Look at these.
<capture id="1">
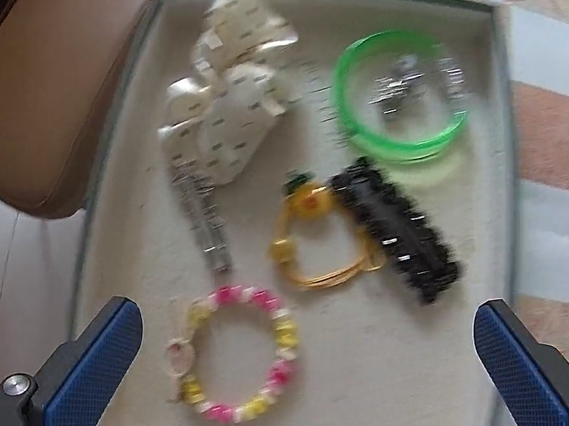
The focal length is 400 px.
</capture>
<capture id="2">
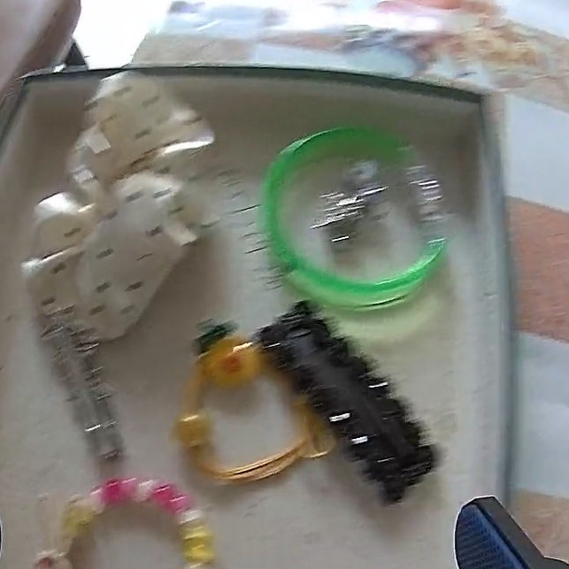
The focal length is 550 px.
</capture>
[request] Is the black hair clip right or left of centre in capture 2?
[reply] Right
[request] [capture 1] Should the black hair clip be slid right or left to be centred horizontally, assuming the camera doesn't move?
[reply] Left
